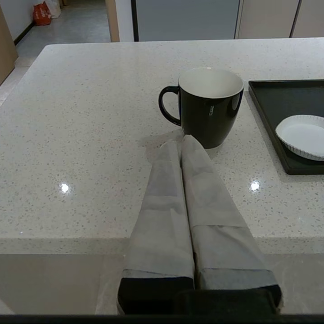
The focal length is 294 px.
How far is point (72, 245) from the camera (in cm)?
34.9
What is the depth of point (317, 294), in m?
1.117
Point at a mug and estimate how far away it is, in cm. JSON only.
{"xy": [209, 105], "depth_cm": 38.3}
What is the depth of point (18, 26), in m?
3.208
